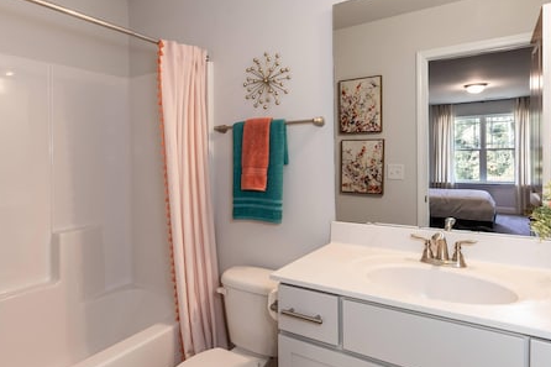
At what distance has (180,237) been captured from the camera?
1.86m

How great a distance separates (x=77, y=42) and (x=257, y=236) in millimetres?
1646

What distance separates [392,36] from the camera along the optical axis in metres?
1.58

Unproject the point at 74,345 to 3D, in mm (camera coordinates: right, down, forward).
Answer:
(-1183, 948, 2164)

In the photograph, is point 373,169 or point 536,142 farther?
point 373,169

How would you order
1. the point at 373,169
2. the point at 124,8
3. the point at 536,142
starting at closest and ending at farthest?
the point at 536,142, the point at 373,169, the point at 124,8

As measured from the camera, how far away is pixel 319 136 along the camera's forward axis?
177cm

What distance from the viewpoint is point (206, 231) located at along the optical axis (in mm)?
1997

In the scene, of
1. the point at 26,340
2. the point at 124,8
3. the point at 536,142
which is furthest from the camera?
the point at 124,8

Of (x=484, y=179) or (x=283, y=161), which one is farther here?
(x=283, y=161)

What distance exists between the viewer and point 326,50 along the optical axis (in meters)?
1.72

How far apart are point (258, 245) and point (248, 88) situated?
850mm

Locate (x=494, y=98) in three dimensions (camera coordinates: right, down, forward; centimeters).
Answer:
(80, -32, 137)

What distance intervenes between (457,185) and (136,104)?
2.05m

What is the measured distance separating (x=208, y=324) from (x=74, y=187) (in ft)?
3.88

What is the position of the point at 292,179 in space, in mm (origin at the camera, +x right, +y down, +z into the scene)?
(81, -21, 1861)

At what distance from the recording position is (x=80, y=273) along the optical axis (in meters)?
2.25

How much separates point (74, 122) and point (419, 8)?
2007mm

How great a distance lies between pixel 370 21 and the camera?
1611 mm

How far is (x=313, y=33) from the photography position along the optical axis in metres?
1.75

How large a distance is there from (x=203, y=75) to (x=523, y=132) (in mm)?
1509

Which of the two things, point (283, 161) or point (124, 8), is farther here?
point (124, 8)

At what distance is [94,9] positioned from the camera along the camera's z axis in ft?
7.62
